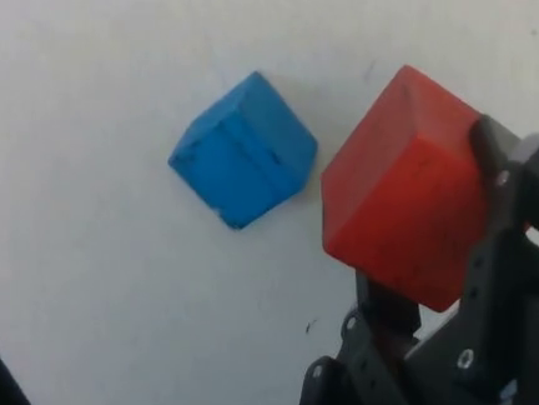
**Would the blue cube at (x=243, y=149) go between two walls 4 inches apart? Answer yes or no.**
Yes.

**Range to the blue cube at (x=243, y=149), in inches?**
14.4

